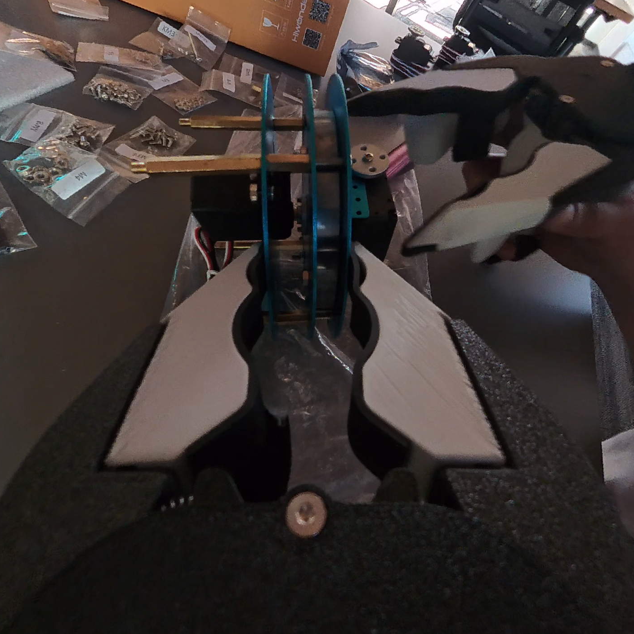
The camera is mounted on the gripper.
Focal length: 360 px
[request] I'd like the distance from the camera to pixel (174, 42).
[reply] Its depth is about 29.5 cm.
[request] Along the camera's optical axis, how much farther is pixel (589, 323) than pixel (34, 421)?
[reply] Approximately 15.9 cm.
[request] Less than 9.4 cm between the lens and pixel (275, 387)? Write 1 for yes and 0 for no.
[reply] 0
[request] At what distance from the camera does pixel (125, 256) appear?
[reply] Depth: 19.8 cm.
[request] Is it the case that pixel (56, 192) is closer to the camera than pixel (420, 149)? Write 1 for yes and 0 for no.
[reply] 1
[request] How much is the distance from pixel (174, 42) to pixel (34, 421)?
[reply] Roughly 32.0 cm.
